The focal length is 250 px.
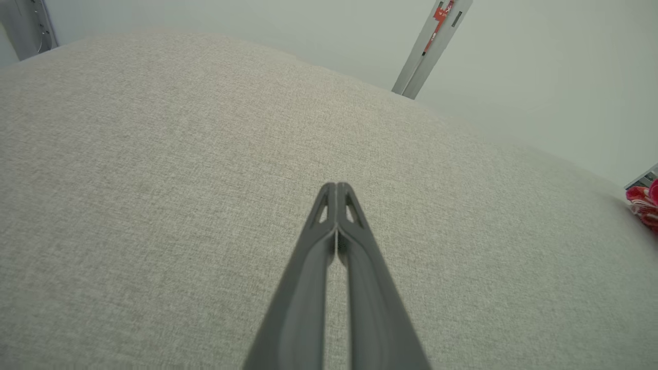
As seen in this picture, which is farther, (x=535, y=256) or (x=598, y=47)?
(x=598, y=47)

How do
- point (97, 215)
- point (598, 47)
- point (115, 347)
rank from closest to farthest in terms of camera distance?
1. point (115, 347)
2. point (97, 215)
3. point (598, 47)

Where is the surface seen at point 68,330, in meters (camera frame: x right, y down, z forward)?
(-0.124, 0.074, 0.107)

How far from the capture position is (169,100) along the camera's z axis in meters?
0.227

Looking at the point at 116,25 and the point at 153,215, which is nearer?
the point at 153,215

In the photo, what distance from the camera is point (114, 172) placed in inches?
6.40

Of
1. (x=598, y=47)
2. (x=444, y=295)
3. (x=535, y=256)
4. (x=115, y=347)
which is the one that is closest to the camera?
(x=115, y=347)

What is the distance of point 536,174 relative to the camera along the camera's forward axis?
352 mm

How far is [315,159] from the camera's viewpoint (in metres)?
0.228

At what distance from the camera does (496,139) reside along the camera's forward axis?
0.407 meters

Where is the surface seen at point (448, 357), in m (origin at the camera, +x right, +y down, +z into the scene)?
(0.074, 0.116, 0.153)

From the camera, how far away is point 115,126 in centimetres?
18.8

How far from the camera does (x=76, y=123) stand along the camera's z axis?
0.181 meters

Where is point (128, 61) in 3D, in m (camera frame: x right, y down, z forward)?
(-0.219, -0.121, 0.257)

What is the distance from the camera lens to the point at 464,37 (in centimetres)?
62.6

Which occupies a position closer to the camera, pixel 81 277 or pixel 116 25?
pixel 81 277

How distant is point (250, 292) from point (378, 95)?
0.332 m

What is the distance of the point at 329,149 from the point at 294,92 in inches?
4.19

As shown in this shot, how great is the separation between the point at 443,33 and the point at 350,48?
0.780ft

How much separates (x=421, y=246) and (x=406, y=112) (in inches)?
9.00

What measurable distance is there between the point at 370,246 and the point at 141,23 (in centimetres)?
86.9

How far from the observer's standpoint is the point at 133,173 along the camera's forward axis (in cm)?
16.6

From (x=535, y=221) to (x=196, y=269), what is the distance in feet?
1.070
